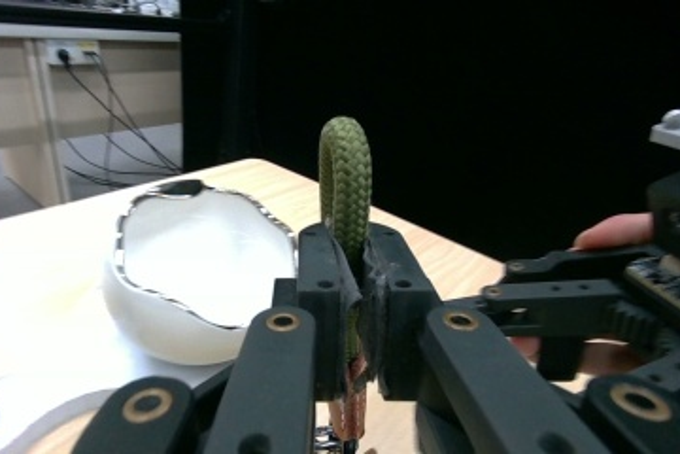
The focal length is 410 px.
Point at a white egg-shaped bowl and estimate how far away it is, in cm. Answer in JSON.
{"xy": [201, 256], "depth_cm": 33.5}
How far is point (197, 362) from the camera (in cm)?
25.6
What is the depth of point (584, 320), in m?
0.17
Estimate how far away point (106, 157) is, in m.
1.64
